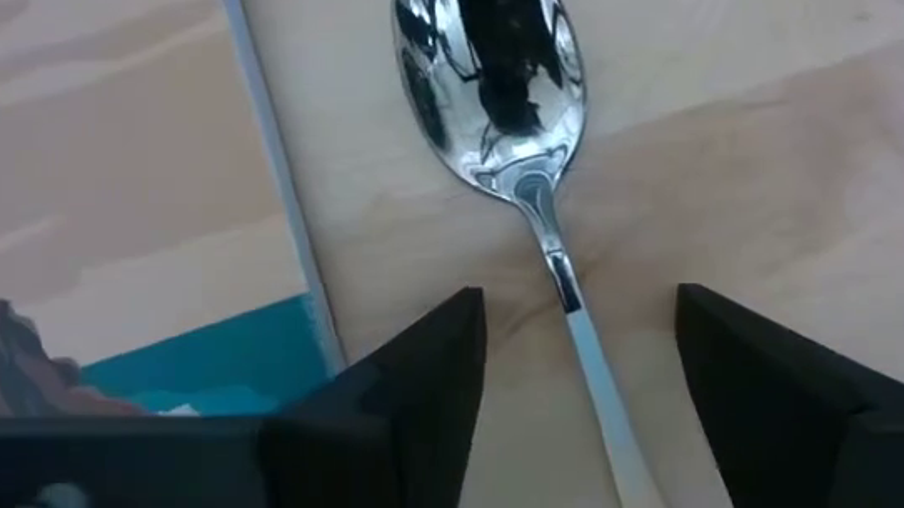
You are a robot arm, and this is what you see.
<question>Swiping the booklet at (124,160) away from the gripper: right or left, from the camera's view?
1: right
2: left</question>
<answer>2</answer>
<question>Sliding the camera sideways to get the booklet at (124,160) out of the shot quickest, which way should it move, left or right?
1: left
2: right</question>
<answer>2</answer>
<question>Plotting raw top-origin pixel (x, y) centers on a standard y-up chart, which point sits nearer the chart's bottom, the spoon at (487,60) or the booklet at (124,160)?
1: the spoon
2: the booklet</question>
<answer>1</answer>
